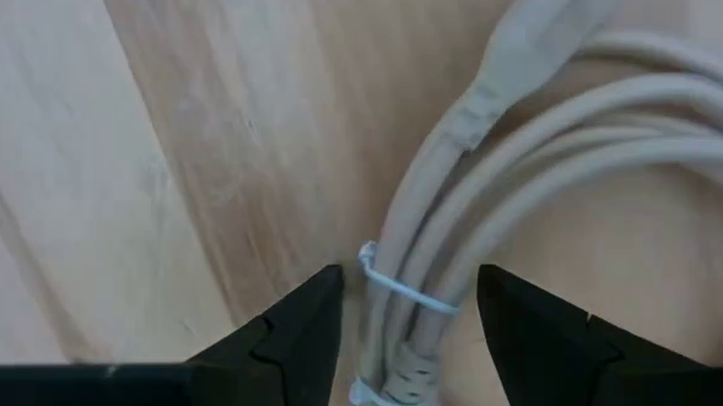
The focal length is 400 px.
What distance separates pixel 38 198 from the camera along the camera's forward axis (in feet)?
0.335

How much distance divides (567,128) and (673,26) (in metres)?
0.044

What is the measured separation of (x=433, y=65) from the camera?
9.9 cm

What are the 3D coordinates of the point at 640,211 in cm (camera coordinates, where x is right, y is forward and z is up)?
(7.7, 10.7, -0.2)

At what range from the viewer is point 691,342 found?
0.118 meters

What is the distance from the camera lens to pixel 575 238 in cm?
10.6

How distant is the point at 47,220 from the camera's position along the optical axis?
10.3 centimetres

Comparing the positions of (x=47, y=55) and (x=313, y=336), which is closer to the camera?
(x=313, y=336)

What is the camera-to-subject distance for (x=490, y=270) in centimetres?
9.9

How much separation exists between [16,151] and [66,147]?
0.012 metres

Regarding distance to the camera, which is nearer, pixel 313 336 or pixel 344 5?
pixel 313 336

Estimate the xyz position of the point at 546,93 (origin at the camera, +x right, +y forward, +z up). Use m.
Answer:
(0.045, 0.095, 0.027)

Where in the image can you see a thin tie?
(399,291)

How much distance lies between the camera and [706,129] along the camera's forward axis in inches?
3.70

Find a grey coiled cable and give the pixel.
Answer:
(491, 217)

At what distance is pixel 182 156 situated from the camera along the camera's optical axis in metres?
0.101

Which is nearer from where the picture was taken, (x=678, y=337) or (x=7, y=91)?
(x=7, y=91)

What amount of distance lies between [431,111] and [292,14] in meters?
0.041

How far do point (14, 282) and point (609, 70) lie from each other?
161mm
